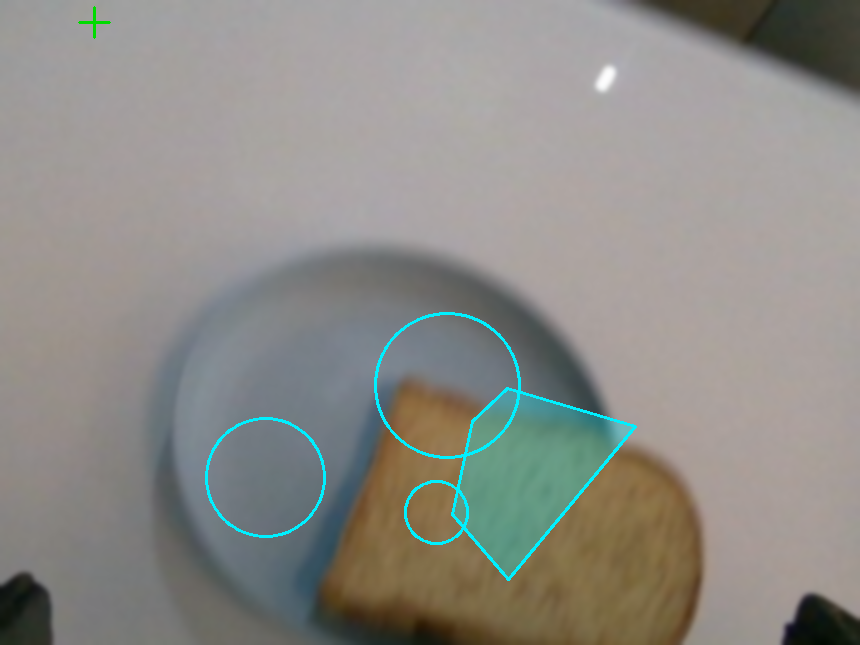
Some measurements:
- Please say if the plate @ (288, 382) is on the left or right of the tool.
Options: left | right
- left
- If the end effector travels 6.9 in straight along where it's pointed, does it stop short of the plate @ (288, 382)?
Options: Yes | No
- Yes
